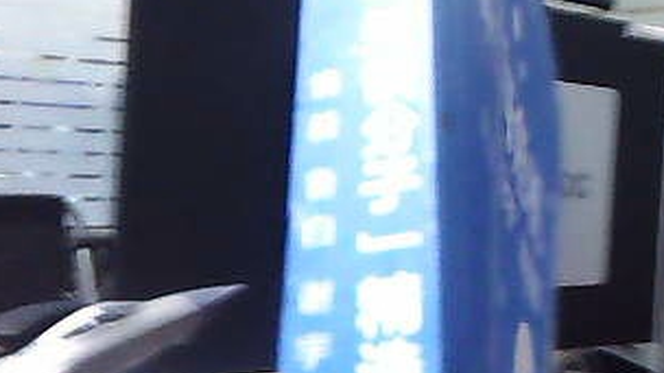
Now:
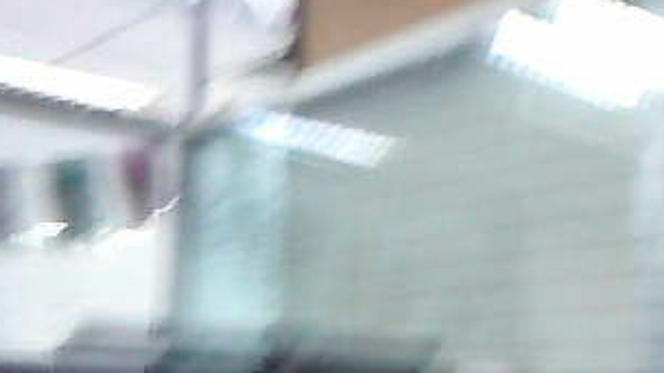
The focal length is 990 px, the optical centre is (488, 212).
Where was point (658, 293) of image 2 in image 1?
out of view
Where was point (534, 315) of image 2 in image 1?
out of view
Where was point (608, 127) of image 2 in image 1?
out of view
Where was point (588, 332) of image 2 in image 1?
out of view
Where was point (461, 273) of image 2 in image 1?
out of view
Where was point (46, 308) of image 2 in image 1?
out of view
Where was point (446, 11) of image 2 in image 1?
out of view
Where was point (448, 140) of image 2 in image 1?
out of view
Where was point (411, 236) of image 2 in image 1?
out of view
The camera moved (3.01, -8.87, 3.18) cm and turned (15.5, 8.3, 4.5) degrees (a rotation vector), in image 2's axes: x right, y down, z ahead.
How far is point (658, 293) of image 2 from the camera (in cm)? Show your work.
Same point in image 1: out of view, so can't triangulate
Estimated depth ≈ 174.7 cm
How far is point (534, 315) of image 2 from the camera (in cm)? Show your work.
Same point in image 1: out of view, so can't triangulate
Estimated depth ≈ 195.2 cm
